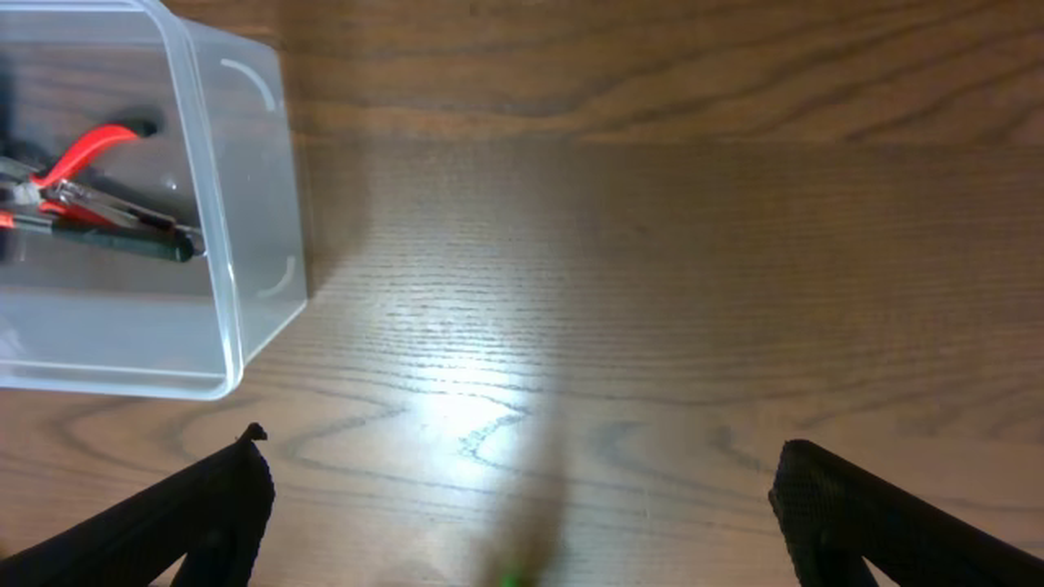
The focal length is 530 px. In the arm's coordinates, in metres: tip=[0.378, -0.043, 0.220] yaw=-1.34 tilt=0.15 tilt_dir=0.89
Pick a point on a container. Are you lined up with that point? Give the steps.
Container: pixel (124, 325)
Going straight down, the gripper lands at: (556, 231)
Error right in the picture ≈ -0.271 m
Error up in the picture ≈ -0.060 m
Picture right, in the arm's axes = (cos(yaw), sin(yaw)) = (cos(-1.34), sin(-1.34)) = (0.229, -0.973)
Picture up, in the arm's axes = (-sin(yaw), cos(yaw)) = (0.973, 0.229)
Move = error right × picture right + error up × picture up = -0.271 × (0.229, -0.973) + (-0.060) × (0.973, 0.229) = (-0.120, 0.250) m
New position = tip + move = (0.378, -0.043) + (-0.120, 0.250) = (0.258, 0.207) m
Length of the move = √((-0.120)² + 0.250²) = 0.277 m
Lined up (within 0.02 m)? 0.277 ≥ 0.02, so no
